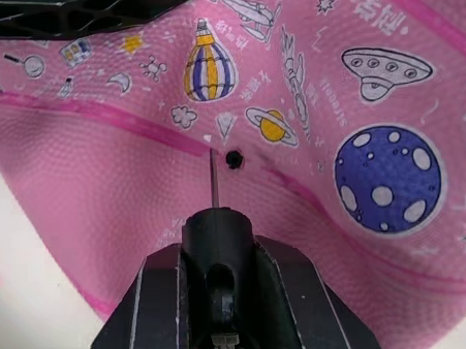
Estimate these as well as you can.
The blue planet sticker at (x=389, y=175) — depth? About 8.8 centimetres.
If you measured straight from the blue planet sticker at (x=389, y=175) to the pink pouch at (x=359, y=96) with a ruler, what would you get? About 2.1 centimetres.
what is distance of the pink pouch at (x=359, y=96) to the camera 9.4 centimetres, roughly.
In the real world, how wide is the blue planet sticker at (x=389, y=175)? Somewhere near 2.4 centimetres.
